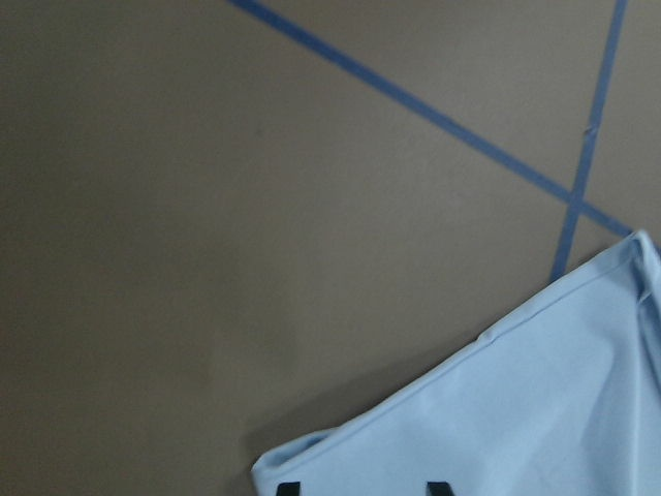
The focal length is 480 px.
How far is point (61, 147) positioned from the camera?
20.9 centimetres

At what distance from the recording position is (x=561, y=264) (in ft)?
0.923

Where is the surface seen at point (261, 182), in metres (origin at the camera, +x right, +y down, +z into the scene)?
(-0.033, -0.033, 0.231)

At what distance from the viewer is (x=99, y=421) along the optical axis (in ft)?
0.657

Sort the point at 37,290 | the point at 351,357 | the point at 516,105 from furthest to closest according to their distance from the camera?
1. the point at 516,105
2. the point at 351,357
3. the point at 37,290

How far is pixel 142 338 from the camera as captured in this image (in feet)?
0.686

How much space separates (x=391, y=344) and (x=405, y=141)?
0.358ft

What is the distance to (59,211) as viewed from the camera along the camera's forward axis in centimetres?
20.6

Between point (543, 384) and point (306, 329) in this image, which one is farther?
point (543, 384)

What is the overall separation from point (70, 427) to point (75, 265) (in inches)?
2.64

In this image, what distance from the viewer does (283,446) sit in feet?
0.721

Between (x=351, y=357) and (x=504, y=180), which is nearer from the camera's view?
(x=351, y=357)

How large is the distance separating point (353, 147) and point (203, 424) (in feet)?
0.500

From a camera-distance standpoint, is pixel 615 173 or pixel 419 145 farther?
pixel 615 173

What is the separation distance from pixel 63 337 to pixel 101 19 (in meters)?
0.142

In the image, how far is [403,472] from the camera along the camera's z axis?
234 mm

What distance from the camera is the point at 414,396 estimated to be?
242mm

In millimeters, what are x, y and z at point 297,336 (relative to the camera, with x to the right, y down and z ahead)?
(-16, 41, 229)

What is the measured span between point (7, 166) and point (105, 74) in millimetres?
58

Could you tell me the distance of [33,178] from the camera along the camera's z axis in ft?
0.670

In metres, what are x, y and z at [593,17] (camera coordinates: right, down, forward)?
(0.171, -0.153, 0.312)

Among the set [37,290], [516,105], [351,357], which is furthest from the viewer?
[516,105]

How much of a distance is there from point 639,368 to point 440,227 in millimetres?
151
